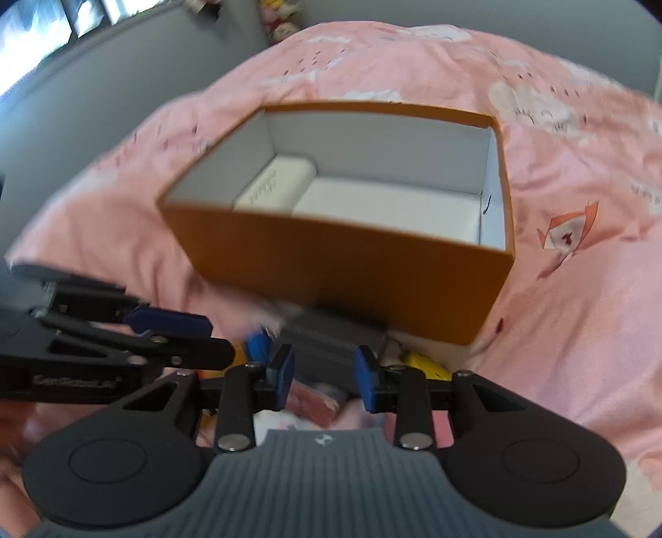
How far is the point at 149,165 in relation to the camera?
0.427 metres

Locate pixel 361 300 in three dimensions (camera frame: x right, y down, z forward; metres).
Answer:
(0.027, 0.017, 0.234)

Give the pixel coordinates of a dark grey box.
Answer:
(331,335)

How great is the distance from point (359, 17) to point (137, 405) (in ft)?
7.279

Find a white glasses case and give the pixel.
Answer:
(276,186)

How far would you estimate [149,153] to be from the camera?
1.608 ft

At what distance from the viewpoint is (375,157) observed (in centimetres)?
36.2

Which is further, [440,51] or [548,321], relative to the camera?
[440,51]

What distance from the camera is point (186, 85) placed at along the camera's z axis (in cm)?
132.0

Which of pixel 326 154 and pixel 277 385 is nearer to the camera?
pixel 277 385

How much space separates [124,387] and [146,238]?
29.0 cm

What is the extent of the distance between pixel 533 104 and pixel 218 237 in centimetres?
56.2

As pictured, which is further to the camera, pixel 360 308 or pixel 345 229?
pixel 360 308

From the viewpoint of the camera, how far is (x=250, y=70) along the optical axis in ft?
2.363

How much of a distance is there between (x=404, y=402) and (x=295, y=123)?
1.208 ft

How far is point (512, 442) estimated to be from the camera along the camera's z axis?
5.0cm

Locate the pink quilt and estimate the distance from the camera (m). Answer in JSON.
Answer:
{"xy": [579, 290], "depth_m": 0.196}

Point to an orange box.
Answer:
(351, 269)

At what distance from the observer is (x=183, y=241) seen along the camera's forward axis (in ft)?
0.862

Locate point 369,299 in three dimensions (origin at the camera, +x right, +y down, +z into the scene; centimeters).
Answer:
(3.3, 1.6, 23.0)

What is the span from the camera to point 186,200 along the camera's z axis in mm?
278
